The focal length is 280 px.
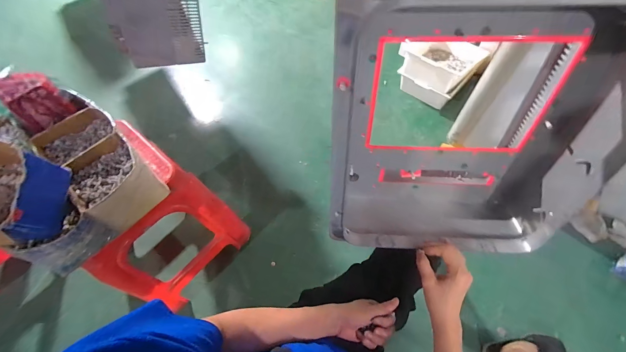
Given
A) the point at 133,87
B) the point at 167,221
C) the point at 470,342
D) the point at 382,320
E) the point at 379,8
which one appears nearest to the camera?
the point at 379,8

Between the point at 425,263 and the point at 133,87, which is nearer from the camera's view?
the point at 425,263

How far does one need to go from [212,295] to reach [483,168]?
36.30 inches

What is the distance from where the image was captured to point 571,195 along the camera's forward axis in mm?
416

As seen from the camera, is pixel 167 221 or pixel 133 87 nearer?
pixel 167 221

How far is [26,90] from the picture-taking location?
24.67 inches

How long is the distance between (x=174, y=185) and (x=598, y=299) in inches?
54.32

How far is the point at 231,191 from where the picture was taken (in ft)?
3.909

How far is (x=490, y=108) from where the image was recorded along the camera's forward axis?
3.365 feet

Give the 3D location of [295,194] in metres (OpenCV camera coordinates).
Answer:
(-0.071, 0.076, 1.120)

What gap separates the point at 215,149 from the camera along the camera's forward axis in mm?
1379

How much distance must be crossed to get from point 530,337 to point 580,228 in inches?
18.09

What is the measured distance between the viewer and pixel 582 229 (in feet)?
3.327

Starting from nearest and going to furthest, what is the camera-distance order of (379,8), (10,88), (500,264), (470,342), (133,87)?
(379,8) → (10,88) → (470,342) → (500,264) → (133,87)

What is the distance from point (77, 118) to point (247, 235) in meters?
0.636

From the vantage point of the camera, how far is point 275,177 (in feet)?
5.051

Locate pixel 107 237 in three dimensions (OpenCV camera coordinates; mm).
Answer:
(-423, 127, 570)

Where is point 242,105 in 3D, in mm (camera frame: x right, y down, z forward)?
(-377, -375, 1474)

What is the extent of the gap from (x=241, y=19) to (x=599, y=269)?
213.2 centimetres

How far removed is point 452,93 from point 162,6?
45.93 inches

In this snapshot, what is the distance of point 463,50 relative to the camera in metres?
1.397

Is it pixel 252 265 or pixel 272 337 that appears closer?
pixel 272 337

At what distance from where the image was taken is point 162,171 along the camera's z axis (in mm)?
686
